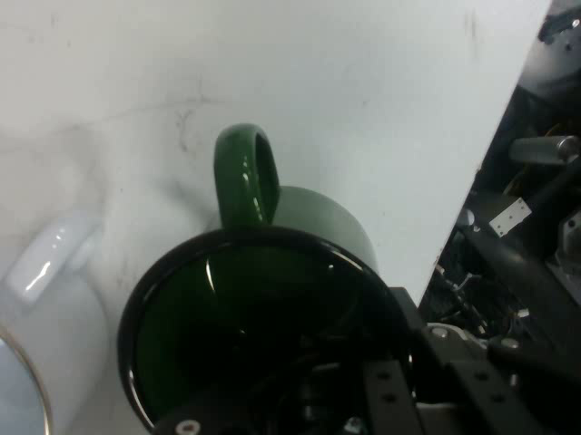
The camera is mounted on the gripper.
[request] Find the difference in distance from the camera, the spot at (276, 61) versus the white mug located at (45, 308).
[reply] 5.3 cm
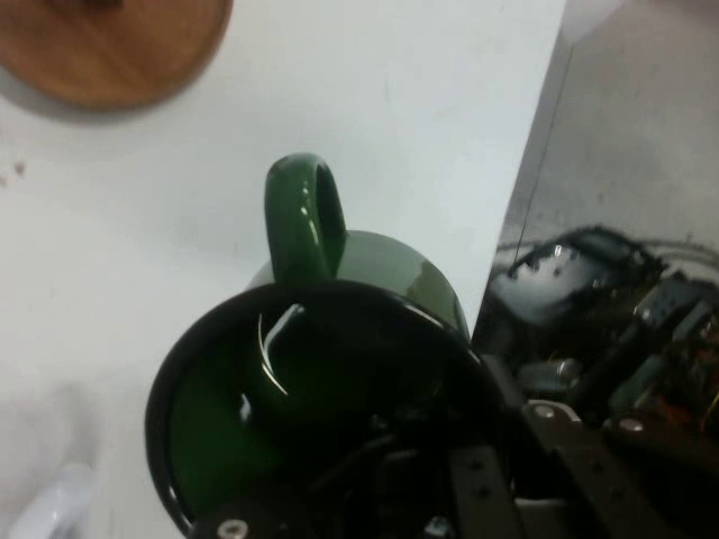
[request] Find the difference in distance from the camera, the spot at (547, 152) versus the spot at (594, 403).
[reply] 50.4 cm
